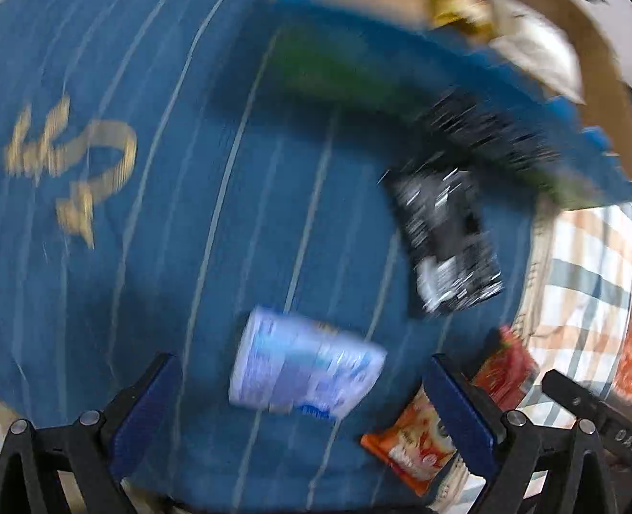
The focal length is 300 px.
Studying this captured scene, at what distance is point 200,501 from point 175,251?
235mm

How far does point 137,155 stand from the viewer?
188mm

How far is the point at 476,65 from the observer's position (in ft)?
0.314

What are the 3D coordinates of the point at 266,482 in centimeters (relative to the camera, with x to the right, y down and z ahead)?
(-4.0, 19.5, 19.9)

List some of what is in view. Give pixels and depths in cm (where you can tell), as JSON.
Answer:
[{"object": "cardboard box", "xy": [601, 71]}, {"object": "blue striped bedcover", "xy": [116, 239], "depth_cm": 18.6}, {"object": "pale blue-and-white snack packet", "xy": [305, 367]}, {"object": "yellow packet", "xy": [453, 8]}, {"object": "white pouch", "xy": [534, 52]}]

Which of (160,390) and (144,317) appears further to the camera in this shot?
(144,317)

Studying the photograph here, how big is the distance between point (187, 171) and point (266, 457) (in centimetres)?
23.5

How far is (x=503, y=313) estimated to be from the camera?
22.5cm

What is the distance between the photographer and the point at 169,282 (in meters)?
0.192

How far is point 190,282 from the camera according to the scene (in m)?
0.194

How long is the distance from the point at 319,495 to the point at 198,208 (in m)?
0.266

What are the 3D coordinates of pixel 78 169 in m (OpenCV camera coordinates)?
(-0.197, -0.076, 0.179)

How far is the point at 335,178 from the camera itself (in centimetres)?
20.7

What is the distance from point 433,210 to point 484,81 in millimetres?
114

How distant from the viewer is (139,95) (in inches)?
7.31

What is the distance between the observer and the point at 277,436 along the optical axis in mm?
201
